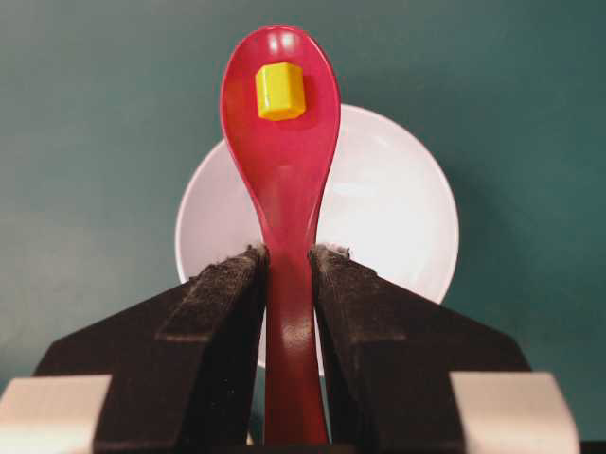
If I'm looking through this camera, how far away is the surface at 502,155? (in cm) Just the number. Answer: 40.3
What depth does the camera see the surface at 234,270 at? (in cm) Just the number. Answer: 12.8
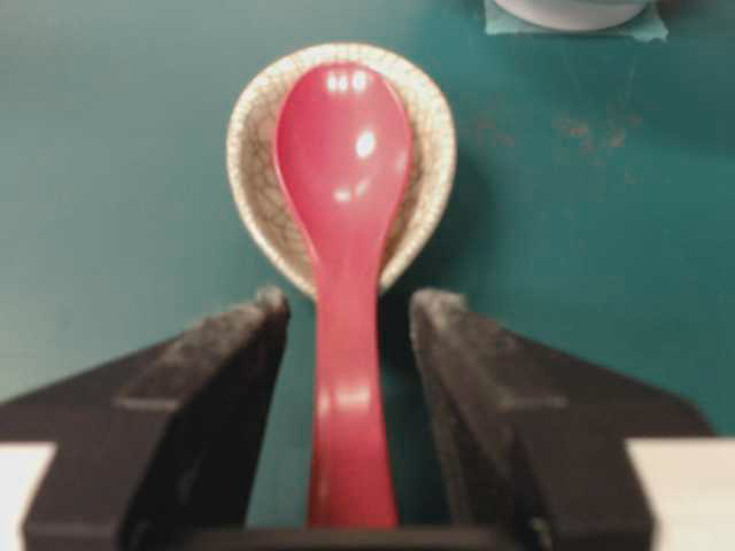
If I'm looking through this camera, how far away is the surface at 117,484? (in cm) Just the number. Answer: 7.8
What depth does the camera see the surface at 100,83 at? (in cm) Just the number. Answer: 27.2
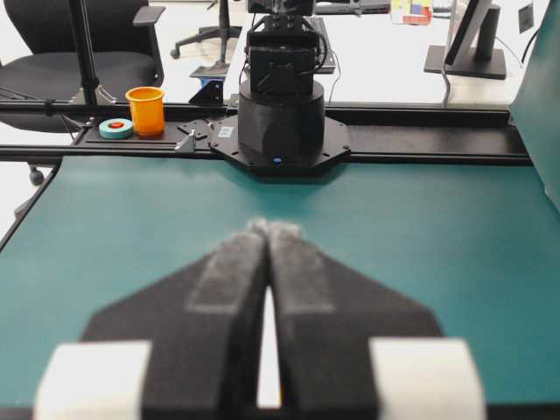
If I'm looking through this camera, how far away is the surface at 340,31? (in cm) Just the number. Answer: 143.8
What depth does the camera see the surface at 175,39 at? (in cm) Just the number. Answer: 339.6
